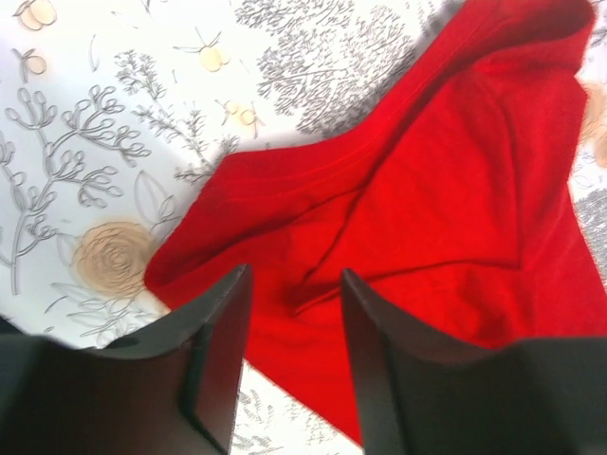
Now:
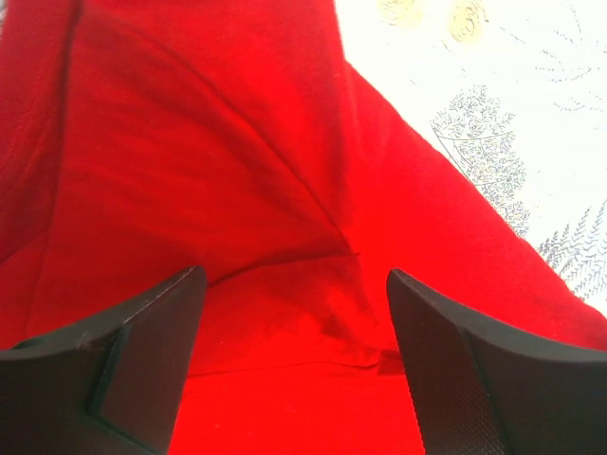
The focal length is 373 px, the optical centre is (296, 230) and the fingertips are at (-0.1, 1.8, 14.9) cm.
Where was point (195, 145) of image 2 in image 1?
[473, 166]
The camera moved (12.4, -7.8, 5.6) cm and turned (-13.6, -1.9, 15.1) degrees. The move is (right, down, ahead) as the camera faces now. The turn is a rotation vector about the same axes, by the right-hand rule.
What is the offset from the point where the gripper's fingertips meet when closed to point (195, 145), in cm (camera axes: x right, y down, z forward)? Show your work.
Same point in image 1: (473, 166)
Lens distortion: small
Corrected for the turn = (473, 166) rotated by (13.6, 1.9, -15.1) degrees = (467, 16)
Parallax in x = 467 - 195 = 272 px
Pixels from centre = 467 - 296 = 171 px
Depth = (focal length * move right - pixels from centre * move ahead) / parallax = (373 * 12.4 - 171 * 5.6) / 272 = (4625.2 - 957.6) / 272 = 3667.6 / 272 = 13.5 cm
Right of the camera = (x - centre x) * depth / focal length = (195 - 296) * 13.5 / 373 = -3.7 cm
Down from the camera = (y - centre y) * depth / focal length = (145 - 230) * 13.5 / 373 = -3.1 cm
Offset = (right, down, depth) - fingertips = (-3.7, -3.1, 13.5) - (-0.1, 1.8, 14.9) = (-3.6, -4.9, -1.4) cm
Would closing now pinch that exact spot? no
